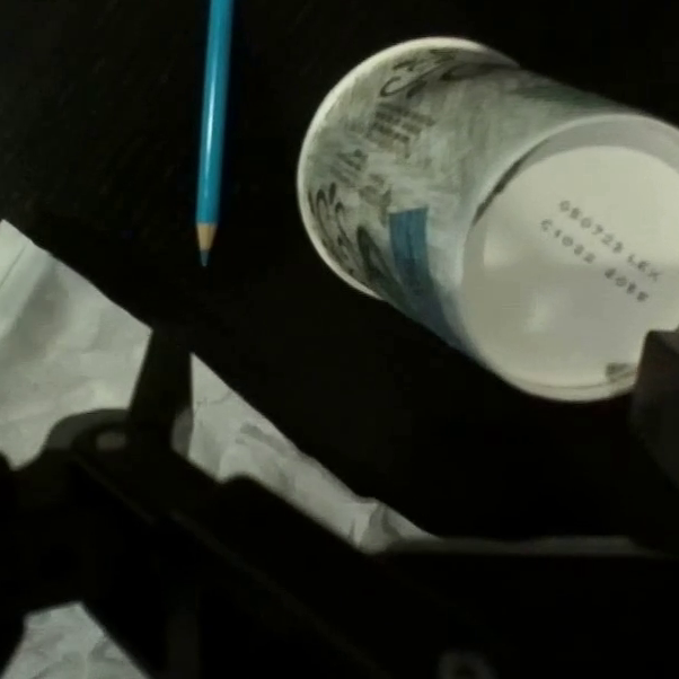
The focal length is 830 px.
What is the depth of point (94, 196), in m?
0.27
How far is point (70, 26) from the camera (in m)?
0.25
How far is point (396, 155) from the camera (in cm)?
20.3
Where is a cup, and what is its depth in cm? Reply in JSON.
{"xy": [592, 262], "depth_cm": 16.7}
